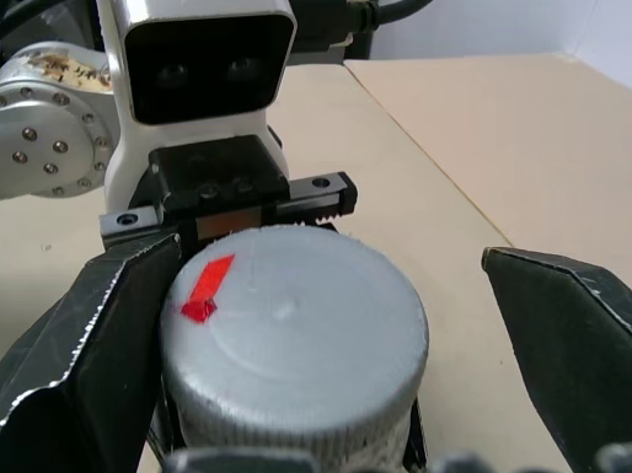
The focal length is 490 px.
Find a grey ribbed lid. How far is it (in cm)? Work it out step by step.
Location: (308, 358)
Edge pixels: (161, 324), (427, 351)
Size in pixels = sqrt((427 - 161)^2 + (351 - 324)^2) = 267 px
Actual size ≈ 4.6 cm
Distance = focal length * actual size / size in pixels = 490 * 4.6 / 267 = 8.4 cm
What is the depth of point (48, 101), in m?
0.190
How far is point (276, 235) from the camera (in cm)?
10.4
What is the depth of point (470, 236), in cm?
39.4
